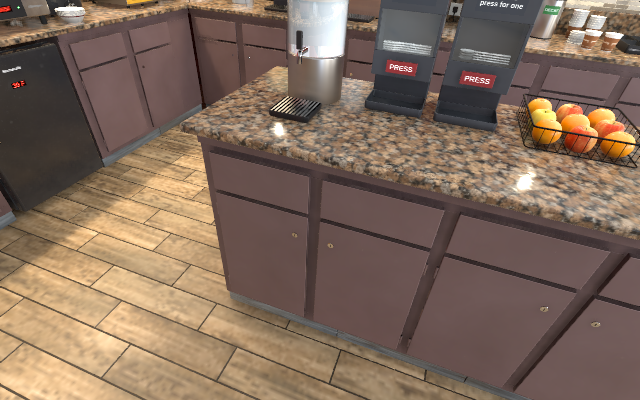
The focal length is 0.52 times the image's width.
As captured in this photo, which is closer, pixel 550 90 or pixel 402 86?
pixel 402 86

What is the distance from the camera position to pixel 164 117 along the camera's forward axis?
9.283 feet

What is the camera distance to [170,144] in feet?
9.070

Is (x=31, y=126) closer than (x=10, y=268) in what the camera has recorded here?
No

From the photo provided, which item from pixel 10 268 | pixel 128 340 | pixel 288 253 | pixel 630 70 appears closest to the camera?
pixel 288 253

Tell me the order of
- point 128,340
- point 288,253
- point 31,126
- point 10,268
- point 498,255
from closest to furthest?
1. point 498,255
2. point 288,253
3. point 128,340
4. point 10,268
5. point 31,126

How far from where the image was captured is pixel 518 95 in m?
2.298

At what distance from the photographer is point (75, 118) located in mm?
2110

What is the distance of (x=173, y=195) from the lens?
2238 millimetres

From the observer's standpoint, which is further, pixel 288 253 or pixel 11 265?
pixel 11 265

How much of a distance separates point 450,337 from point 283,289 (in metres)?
0.643

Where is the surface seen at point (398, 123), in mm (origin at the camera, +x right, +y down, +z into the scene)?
(259, -253, 1131)

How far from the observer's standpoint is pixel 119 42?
2.277m

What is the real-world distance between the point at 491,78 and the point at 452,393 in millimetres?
1164

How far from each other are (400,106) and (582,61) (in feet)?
5.359

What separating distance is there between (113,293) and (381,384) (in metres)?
1.281

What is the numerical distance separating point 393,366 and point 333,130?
999 millimetres

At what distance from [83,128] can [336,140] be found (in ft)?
6.423

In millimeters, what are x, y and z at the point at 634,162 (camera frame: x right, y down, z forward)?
(910, -109, 991)

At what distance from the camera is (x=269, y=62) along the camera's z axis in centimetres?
278.7

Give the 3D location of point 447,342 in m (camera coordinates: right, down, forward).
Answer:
(0.452, 0.506, 1.215)

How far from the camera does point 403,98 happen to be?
1.274 metres

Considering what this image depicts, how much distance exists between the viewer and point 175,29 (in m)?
2.730
